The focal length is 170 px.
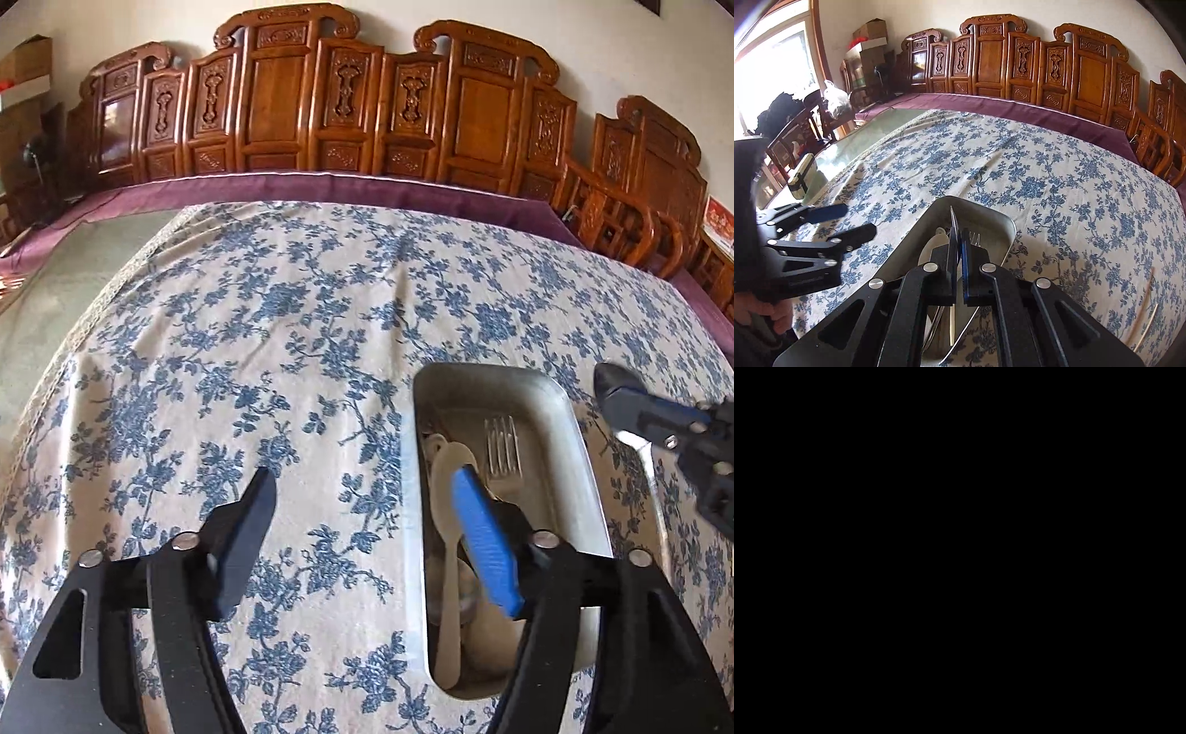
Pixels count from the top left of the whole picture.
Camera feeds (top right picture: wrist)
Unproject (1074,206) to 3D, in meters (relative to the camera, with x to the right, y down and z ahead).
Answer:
(0.214, 0.029, 0.272)

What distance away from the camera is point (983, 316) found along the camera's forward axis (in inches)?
6.88

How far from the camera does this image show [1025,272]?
8.23 inches

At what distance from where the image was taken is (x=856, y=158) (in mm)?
468

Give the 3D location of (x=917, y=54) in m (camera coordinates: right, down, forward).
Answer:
(-0.383, -1.269, 1.220)

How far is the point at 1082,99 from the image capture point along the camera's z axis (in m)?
0.76

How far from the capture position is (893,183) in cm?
36.8

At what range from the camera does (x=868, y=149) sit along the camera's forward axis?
50.0cm

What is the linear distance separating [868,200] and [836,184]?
0.16 meters

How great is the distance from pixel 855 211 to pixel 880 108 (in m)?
1.21

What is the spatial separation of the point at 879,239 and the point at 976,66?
1.28m

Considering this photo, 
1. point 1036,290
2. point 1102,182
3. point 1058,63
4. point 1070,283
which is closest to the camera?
point 1036,290

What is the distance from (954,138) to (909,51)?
150.2cm

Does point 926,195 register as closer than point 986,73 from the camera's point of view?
Yes

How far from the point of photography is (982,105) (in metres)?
0.96

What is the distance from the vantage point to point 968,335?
15.8cm

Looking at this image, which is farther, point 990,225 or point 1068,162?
point 1068,162

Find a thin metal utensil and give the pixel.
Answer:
(954, 223)
